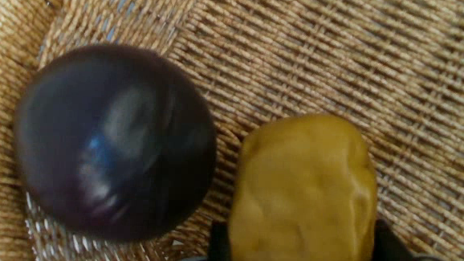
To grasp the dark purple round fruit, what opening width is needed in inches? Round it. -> 3
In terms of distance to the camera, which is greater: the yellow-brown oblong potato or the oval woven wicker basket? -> oval woven wicker basket
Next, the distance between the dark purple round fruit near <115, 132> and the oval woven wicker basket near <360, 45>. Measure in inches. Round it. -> 5
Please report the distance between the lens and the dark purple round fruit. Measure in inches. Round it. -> 7
